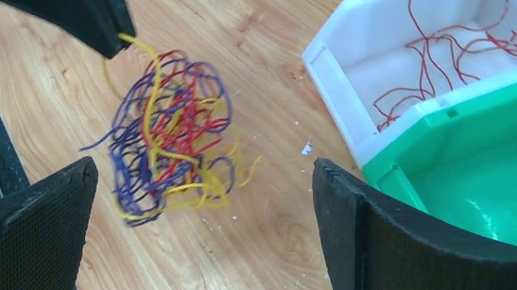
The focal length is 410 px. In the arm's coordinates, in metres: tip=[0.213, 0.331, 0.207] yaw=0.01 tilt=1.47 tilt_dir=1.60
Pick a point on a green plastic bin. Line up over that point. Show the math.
Green plastic bin: at (507, 162)
Where the gripper would land: (264, 283)
Offset right in the picture ~ 0.193 m
Offset up in the picture ~ 0.077 m
Picture right, in the arm's axes = (cos(yaw), sin(yaw)) = (cos(0.01), sin(0.01)) = (1.000, 0.010)
Picture up, in the arm's axes = (-sin(yaw), cos(yaw)) = (-0.010, 1.000)
Move = offset right * picture right + offset up * picture up = 0.193 * (1.000, 0.010) + 0.077 * (-0.010, 1.000) = (0.192, 0.079) m
Target = tip + move = (0.213, 0.331) + (0.192, 0.079) = (0.405, 0.410) m
Length of the move = sqrt(0.192**2 + 0.079**2) = 0.208 m
Lined up before the move (within 0.02 m)? 0.208 >= 0.02, so no
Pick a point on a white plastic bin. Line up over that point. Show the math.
White plastic bin: at (359, 60)
Where the gripper would land: (264, 283)
Offset right in the picture ~ 0.103 m
Offset up in the picture ~ 0.193 m
Picture right, in the arm's axes = (cos(yaw), sin(yaw)) = (cos(0.01), sin(0.01)) = (1.000, 0.010)
Picture up, in the arm's axes = (-sin(yaw), cos(yaw)) = (-0.010, 1.000)
Move = offset right * picture right + offset up * picture up = 0.103 * (1.000, 0.010) + 0.193 * (-0.010, 1.000) = (0.101, 0.194) m
Target = tip + move = (0.213, 0.331) + (0.101, 0.194) = (0.314, 0.525) m
Length of the move = sqrt(0.101**2 + 0.194**2) = 0.219 m
Lined up before the move (within 0.02 m)? 0.219 >= 0.02, so no
